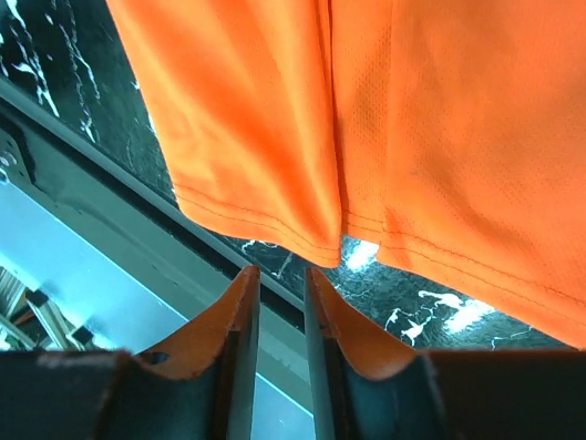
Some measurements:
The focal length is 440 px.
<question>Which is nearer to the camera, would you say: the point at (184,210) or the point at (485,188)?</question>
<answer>the point at (485,188)</answer>
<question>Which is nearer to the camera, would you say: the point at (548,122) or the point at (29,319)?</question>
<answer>the point at (548,122)</answer>
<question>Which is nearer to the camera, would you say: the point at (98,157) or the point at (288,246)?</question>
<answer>the point at (288,246)</answer>
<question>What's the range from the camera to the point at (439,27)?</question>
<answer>about 12.4 centimeters</answer>
